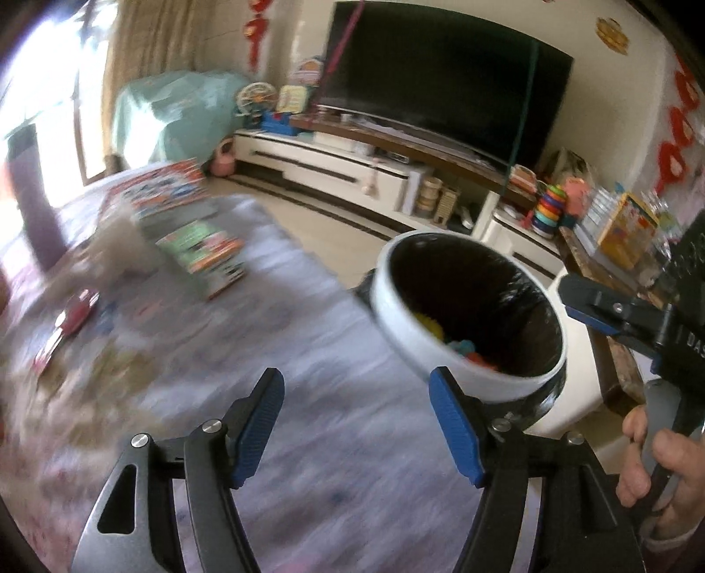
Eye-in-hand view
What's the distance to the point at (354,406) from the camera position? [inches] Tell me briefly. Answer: The depth is 5.9 inches.
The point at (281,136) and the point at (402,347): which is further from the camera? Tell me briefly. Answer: That would be the point at (281,136).
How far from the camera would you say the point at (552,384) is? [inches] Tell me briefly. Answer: It's about 7.4 inches away.
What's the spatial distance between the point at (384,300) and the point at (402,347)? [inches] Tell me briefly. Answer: About 1.4 inches, straight-line.
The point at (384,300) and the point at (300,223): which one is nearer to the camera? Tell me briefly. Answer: The point at (384,300), by the look of it.
